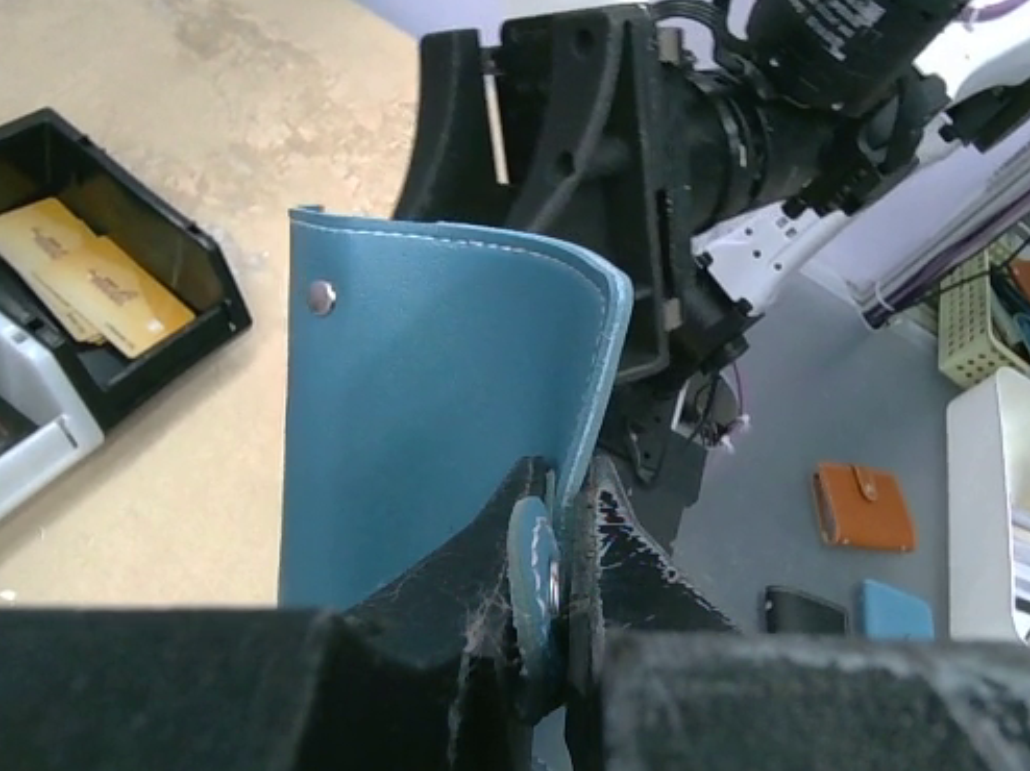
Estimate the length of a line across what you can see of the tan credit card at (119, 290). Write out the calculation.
Physical span ≈ 5.0 cm
Endpoints: (91, 323), (139, 268)
Span in the image = √((139 − 91)² + (323 − 268)²) = 73 px
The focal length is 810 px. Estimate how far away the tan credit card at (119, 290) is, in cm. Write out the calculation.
Depth = focal length × physical span / span in the image = 810 × 5.0 / 73 = 55.5 cm
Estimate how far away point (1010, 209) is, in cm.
82.8
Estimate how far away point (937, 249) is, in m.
0.897
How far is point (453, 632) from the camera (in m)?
0.071
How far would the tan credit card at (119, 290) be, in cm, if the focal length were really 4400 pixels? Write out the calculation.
Depth = focal length × physical span / span in the image = 4400 × 5.0 / 73 = 301.4 cm
